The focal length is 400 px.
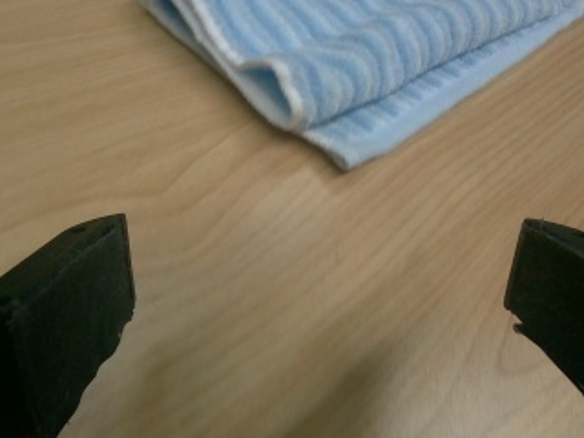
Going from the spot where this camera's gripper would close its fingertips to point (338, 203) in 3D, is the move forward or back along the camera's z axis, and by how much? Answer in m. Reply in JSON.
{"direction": "forward", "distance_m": 0.038}

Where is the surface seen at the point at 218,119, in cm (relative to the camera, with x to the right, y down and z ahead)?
(-3.1, -4.2, 16.6)

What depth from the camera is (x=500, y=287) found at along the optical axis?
14.3 cm

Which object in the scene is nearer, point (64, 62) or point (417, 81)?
point (64, 62)

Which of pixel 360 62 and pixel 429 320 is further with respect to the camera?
pixel 360 62

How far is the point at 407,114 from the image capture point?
18.5 centimetres

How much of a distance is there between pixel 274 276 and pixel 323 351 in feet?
0.09

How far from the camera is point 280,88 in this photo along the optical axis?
0.534 ft

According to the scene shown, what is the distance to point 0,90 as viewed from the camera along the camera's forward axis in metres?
0.16

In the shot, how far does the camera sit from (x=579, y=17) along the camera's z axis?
0.27 meters

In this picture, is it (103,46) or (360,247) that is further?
(103,46)

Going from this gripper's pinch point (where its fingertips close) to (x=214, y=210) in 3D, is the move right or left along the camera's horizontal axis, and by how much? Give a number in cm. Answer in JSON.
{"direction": "left", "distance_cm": 3.5}

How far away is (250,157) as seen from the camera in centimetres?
15.8

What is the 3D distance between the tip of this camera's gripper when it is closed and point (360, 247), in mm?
34

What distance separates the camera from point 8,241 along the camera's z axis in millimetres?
123

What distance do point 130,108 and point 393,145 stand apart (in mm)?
112

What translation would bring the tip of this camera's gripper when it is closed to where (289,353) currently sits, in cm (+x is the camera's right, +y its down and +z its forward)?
(-0.8, 3.2, 0.4)

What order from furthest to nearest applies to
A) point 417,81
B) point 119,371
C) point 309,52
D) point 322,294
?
point 417,81 > point 309,52 > point 322,294 > point 119,371

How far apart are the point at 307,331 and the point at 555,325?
0.07m

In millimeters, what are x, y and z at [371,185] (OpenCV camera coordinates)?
(32, -14, 160)

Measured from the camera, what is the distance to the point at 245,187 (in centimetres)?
14.9

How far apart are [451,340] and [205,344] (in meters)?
0.08

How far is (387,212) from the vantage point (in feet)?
0.50

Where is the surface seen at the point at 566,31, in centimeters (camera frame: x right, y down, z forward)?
(17.6, -12.0, 25.6)

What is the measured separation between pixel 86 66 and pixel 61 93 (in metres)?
0.02

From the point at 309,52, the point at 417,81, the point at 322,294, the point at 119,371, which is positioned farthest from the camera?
the point at 417,81

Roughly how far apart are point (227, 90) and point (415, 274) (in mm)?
112
